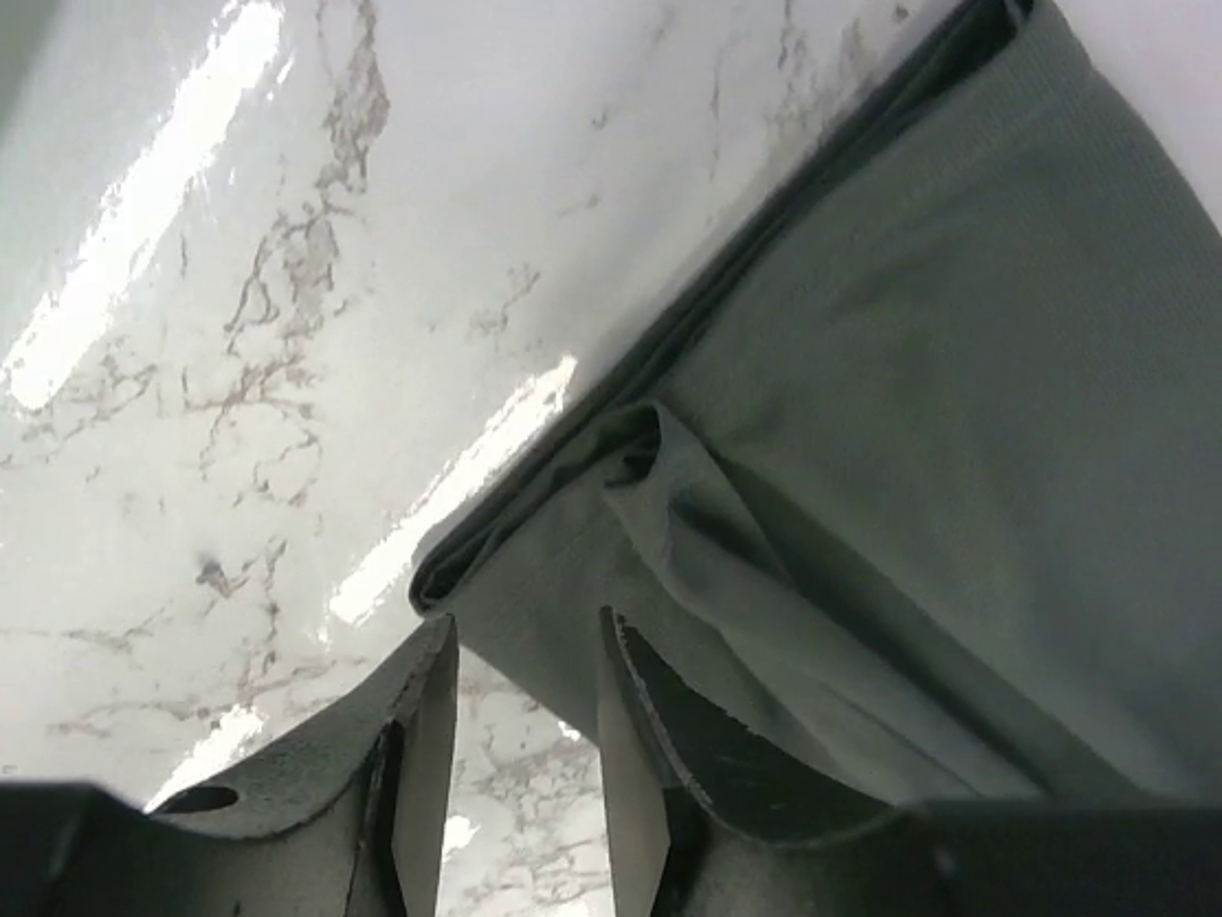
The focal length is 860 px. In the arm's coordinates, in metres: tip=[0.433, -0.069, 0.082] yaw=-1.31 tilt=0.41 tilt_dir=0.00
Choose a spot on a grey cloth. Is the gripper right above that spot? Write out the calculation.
Grey cloth: at (897, 482)
Where the gripper would land: (492, 473)
Offset right in the image ~ 0.105 m
Offset up in the image ~ -0.006 m
Image right, in the arm's axes = (cos(yaw), sin(yaw)) = (cos(-1.31), sin(-1.31)) = (0.258, -0.966)
Image up, in the arm's axes = (-sin(yaw), cos(yaw)) = (0.966, 0.258)
Move = offset right * image right + offset up * image up = 0.105 * (0.258, -0.966) + (-0.006) * (0.966, 0.258) = (0.021, -0.103) m
Target = tip + move = (0.433, -0.069) + (0.021, -0.103) = (0.454, -0.172) m
Distance to move = sqrt(0.021**2 + (-0.103)**2) = 0.105 m
Lined up (within 0.02 m)? 0.105 >= 0.02, so no
